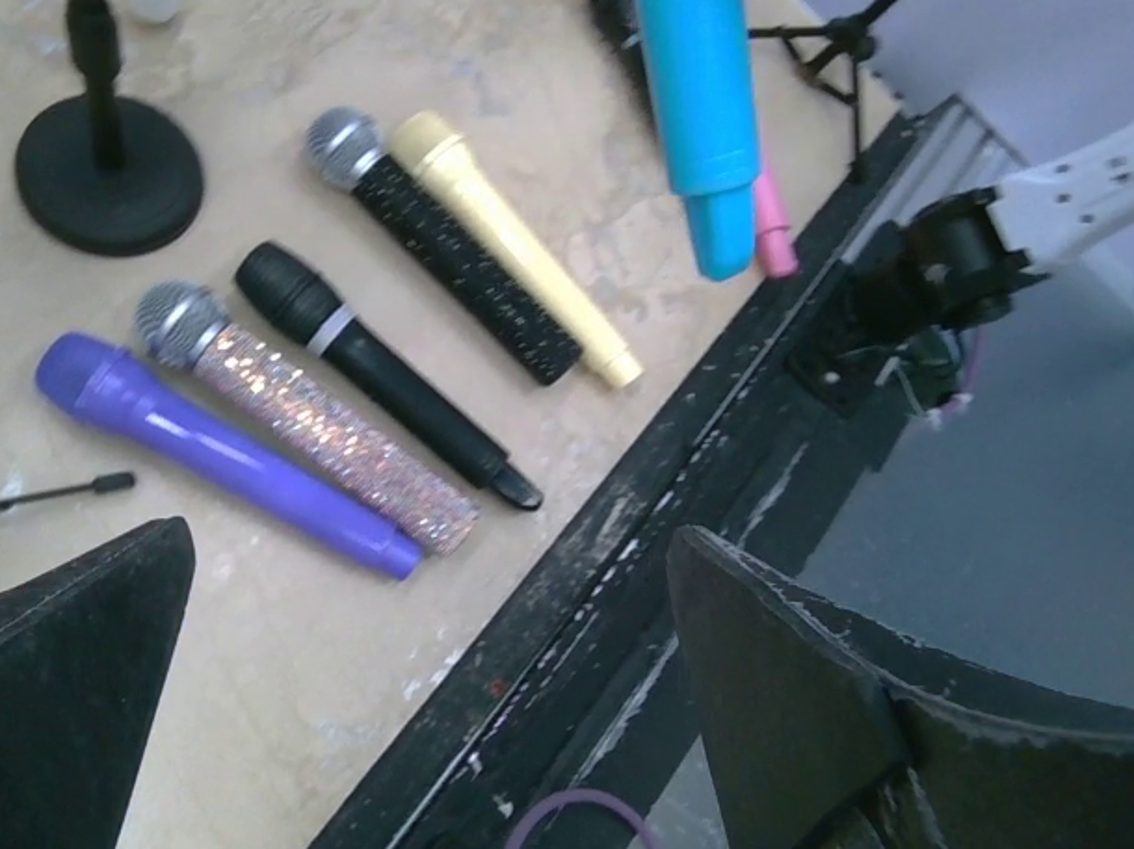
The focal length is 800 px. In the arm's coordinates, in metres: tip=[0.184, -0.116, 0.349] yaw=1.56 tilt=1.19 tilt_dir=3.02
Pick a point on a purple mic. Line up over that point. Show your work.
Purple mic: at (105, 389)
Going straight down, the gripper lands at: (282, 639)
Offset right in the image ≈ -0.106 m
Offset up in the image ≈ 0.123 m
Image right, in the arm's axes = (cos(yaw), sin(yaw)) = (cos(1.56), sin(1.56)) = (0.011, 1.000)
Image up, in the arm's axes = (-sin(yaw), cos(yaw)) = (-1.000, 0.011)
Move = offset right · image right + offset up · image up = -0.106 · (0.011, 1.000) + 0.123 · (-1.000, 0.011) = (-0.124, -0.105) m
Goal = tip + move = (0.184, -0.116) + (-0.124, -0.105) = (0.060, -0.221) m
Distance to move = √((-0.124)² + (-0.105)²) = 0.162 m
Lined up before moving (within 0.02 m)? 0.162 ≥ 0.02, so no
